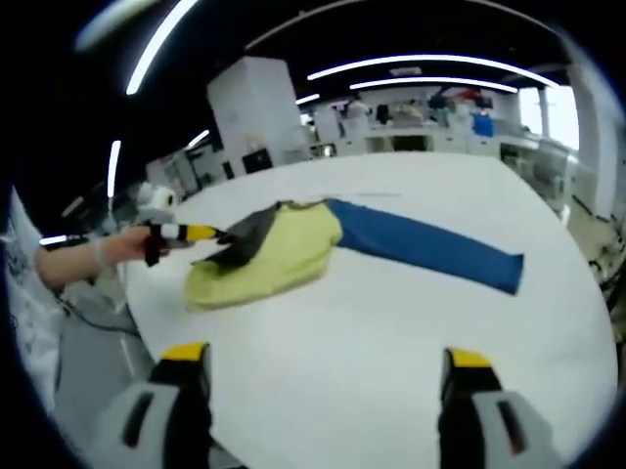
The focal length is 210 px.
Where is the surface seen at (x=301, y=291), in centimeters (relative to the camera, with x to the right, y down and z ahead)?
(-3.0, 5.5, 28.6)

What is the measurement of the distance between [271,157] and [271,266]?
282.3 cm

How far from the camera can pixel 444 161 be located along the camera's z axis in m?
0.680

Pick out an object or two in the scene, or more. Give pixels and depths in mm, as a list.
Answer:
- garment (269, 249): 388 mm
- blue sleeve (430, 249): 287 mm
- white bench (391, 332): 200 mm

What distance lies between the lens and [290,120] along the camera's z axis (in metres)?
2.853

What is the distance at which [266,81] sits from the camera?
7.392 feet

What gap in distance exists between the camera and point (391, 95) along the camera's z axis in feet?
15.743

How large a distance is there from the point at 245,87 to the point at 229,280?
3194 mm

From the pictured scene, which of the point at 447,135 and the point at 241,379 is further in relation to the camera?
the point at 447,135

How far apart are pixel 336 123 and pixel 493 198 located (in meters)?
2.358

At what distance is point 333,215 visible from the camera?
0.456m

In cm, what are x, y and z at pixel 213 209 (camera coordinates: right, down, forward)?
(-50.4, -20.0, 84.0)

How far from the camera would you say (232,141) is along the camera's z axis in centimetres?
274.2

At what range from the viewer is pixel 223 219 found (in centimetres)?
66.8

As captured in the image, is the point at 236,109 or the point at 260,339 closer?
the point at 260,339

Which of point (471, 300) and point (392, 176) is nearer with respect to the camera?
point (471, 300)

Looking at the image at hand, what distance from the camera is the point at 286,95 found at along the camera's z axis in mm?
2663

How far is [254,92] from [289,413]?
3300 millimetres
